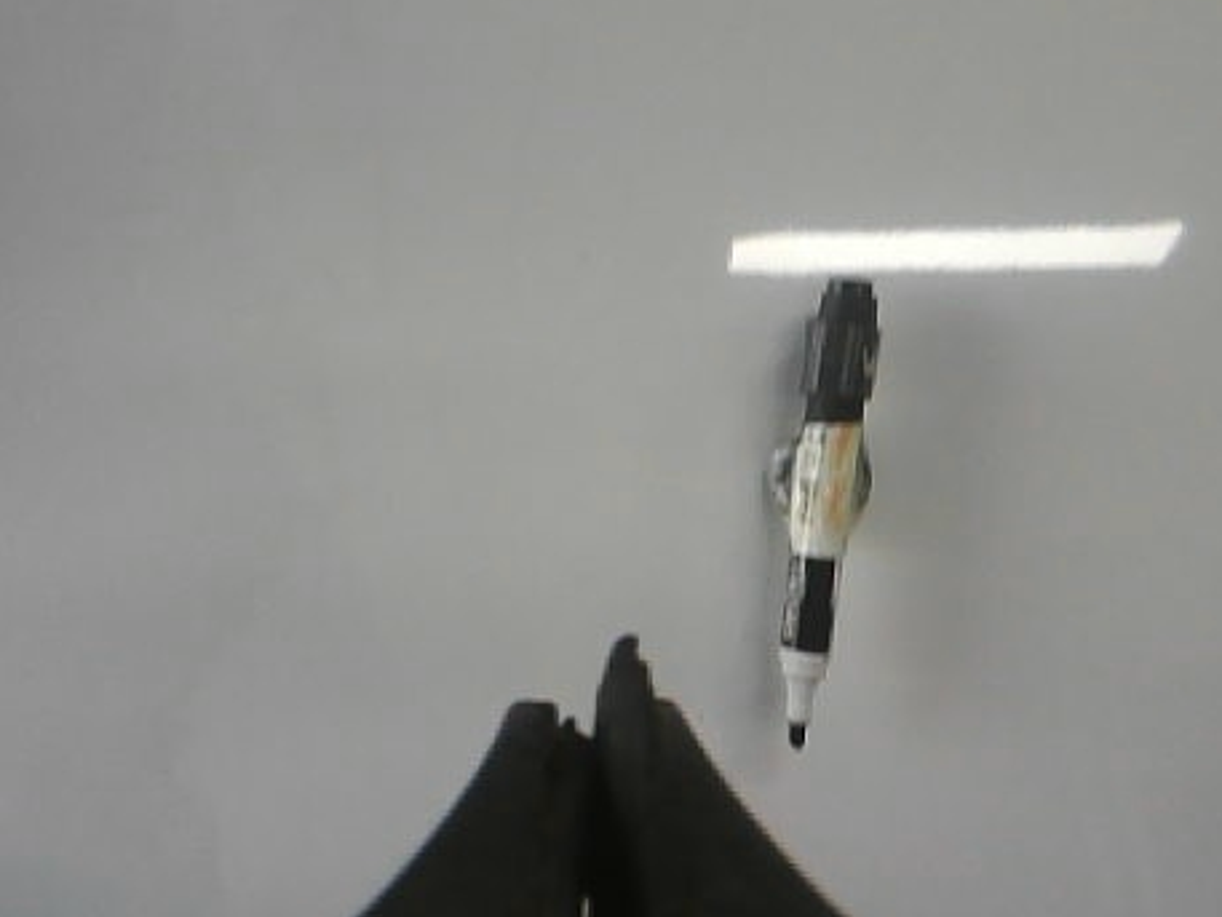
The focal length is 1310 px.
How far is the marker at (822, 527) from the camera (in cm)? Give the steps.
True span: about 13.3 cm
Edges: (795, 747), (853, 283)
Apparent span = sqrt((853 - 795)^2 + (747 - 283)^2) = 468 px
Distance = focal length * true span / apparent span = 1310 * 13.3 / 468 = 37.2 cm
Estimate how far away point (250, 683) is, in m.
0.407
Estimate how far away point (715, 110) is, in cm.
38.0
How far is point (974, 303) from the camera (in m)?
0.385
